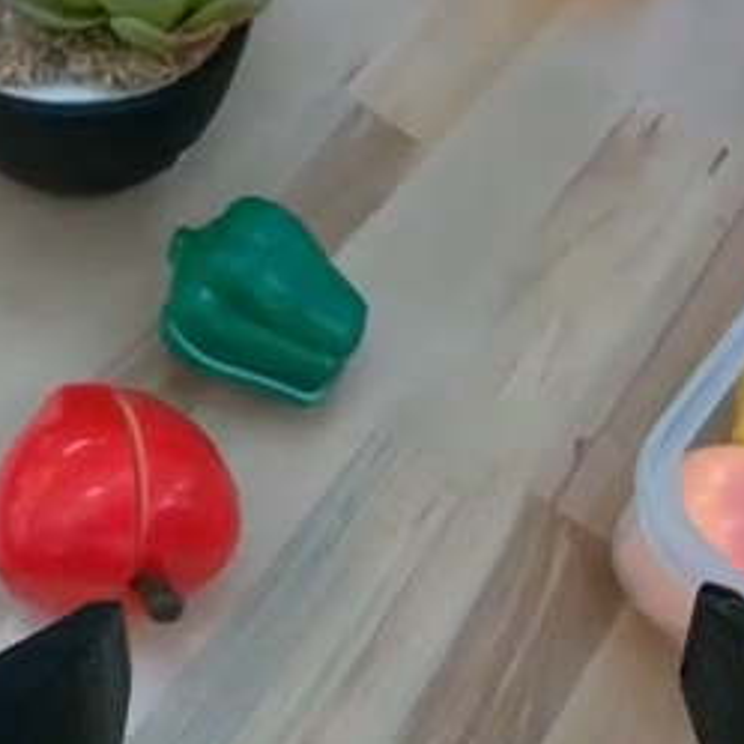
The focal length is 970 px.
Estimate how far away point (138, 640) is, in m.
0.25
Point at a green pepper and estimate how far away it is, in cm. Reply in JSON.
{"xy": [264, 312], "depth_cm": 25.3}
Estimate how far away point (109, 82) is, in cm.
24.3
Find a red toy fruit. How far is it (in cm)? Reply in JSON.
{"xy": [112, 524], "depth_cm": 21.3}
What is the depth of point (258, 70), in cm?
32.9
